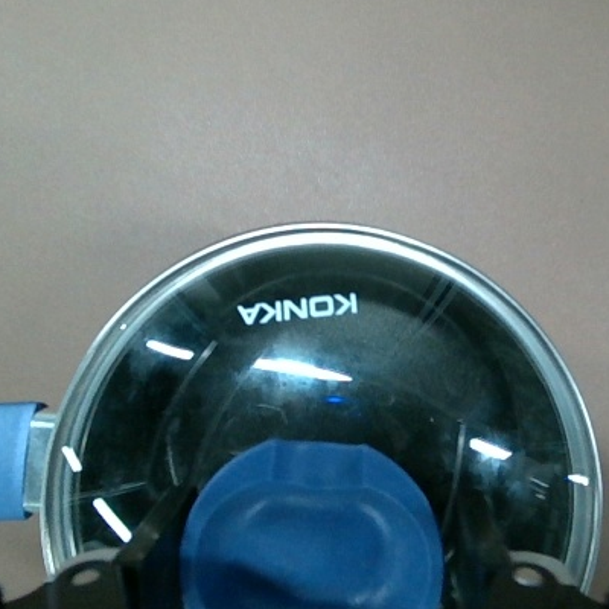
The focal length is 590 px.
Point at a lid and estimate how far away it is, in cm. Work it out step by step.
Location: (303, 334)
Opposite edges: (68, 394), (584, 410)
Apparent size = sqrt((584 - 68)^2 + (410 - 394)^2) = 516 px
Real size ≈ 16.1 cm
Distance = focal length * real size / apparent size = 590 * 16.1 / 516 = 18.4 cm
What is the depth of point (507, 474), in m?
0.180
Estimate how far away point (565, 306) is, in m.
0.270
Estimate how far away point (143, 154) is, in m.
0.272
